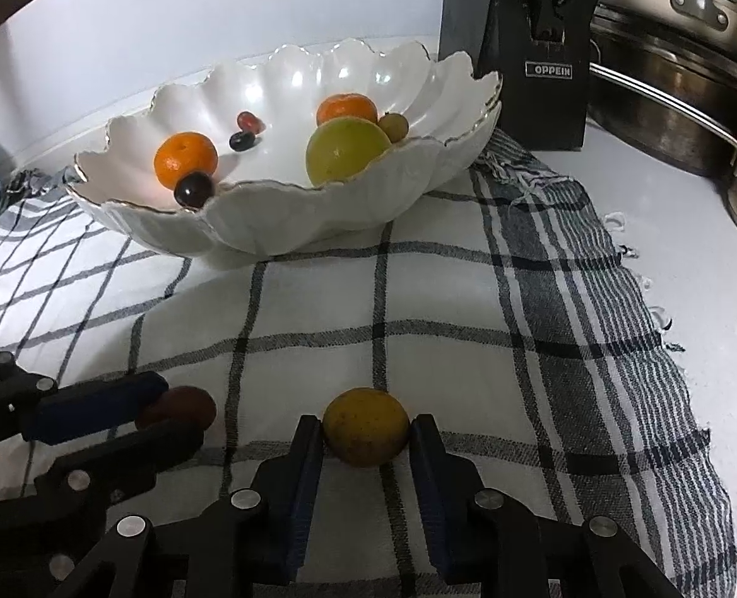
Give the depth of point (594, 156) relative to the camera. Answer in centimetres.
Approximately 26.9 cm.

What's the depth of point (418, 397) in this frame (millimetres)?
Somewhere near 142 mm.

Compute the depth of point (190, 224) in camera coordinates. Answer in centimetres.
14.3 cm from the camera.

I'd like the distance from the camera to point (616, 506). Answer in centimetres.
It's about 10.2 cm away.

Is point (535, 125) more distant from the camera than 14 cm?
yes

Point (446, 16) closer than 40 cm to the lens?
yes

